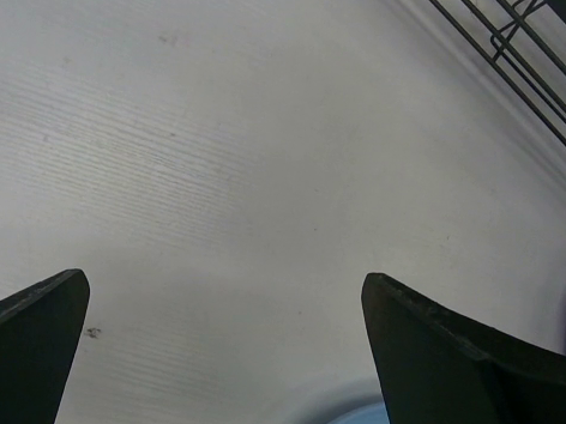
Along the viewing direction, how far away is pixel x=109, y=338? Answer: It's 26.9 cm away.
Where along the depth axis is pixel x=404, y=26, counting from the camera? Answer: 34.1 cm from the camera.
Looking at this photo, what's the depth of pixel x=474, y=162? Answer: 35.9 cm.
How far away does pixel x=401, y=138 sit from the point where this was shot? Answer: Approximately 33.9 cm.
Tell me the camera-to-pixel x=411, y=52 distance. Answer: I'd estimate 34.3 cm.
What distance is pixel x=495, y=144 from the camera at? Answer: 36.6 cm.
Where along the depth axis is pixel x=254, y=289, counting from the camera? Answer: Estimated at 30.1 cm.
